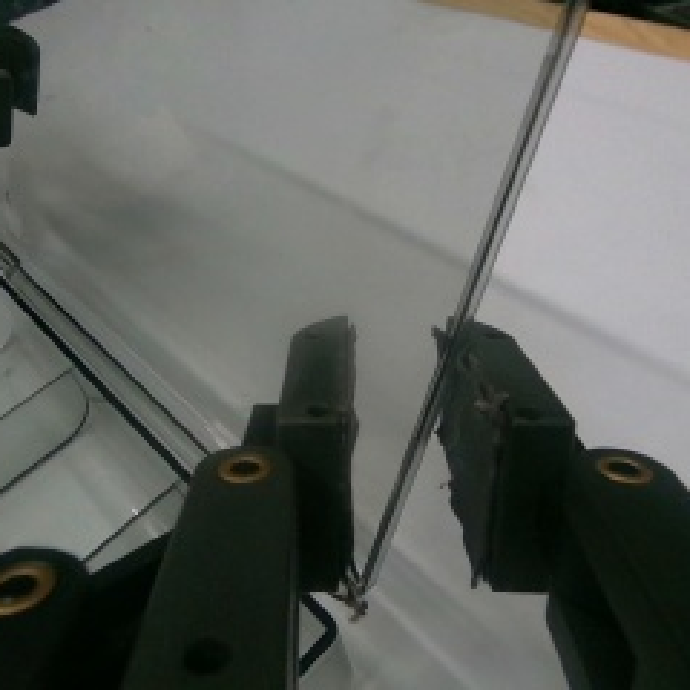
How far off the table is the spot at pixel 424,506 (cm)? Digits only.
0.0
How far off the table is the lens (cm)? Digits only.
16.3
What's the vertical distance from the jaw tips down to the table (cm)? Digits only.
7.4
